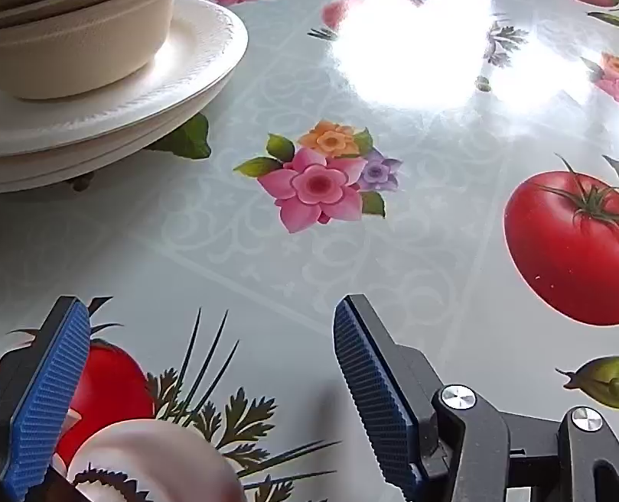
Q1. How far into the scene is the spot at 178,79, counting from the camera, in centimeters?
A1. 17.4cm

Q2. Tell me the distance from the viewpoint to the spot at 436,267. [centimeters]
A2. 15.2cm

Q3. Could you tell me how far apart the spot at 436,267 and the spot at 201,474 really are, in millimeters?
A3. 95mm

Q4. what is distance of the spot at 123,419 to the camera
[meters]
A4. 0.123m

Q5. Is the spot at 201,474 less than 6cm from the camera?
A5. nope

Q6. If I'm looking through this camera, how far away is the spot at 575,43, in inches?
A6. 9.0in

